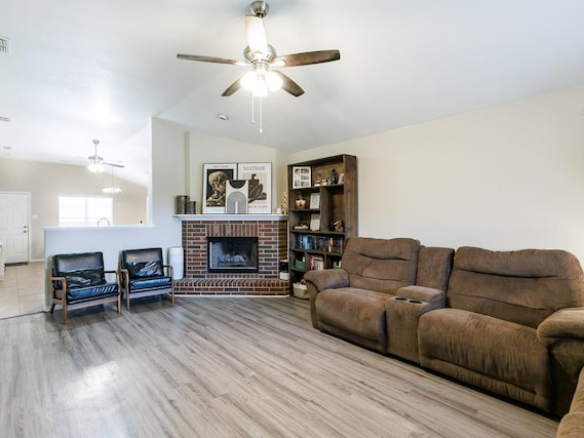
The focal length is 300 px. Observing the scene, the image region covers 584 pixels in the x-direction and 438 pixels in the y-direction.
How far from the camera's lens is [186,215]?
5.17 m

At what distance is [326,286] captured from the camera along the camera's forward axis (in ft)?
11.7

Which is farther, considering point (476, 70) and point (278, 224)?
point (278, 224)

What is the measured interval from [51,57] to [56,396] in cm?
307

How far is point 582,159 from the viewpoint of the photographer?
8.76ft

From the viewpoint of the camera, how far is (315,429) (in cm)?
187

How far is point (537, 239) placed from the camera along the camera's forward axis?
2.91 meters

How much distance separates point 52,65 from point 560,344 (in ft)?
16.2

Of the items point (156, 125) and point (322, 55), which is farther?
point (156, 125)

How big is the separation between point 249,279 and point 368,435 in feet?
11.5

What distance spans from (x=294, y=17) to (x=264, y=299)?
12.4 ft

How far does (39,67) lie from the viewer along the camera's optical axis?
122 inches

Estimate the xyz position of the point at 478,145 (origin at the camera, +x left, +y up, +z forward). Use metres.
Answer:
(-1.97, 0.78, 3.26)

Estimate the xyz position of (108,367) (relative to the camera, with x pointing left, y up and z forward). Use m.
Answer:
(1.60, -1.29, 2.59)

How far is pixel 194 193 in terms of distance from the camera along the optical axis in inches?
213

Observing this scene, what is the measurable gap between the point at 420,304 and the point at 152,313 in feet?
11.0

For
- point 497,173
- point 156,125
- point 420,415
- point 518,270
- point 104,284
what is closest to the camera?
point 420,415

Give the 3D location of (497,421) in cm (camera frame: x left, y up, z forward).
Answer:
(-131, -130, 198)

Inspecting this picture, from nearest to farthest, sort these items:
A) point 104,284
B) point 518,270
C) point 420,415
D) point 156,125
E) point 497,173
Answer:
point 420,415 < point 518,270 < point 497,173 < point 104,284 < point 156,125

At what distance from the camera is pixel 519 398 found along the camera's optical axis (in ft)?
6.89

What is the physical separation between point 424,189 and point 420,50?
5.33 ft

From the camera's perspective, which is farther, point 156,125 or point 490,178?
point 156,125

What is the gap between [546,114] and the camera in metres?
2.84
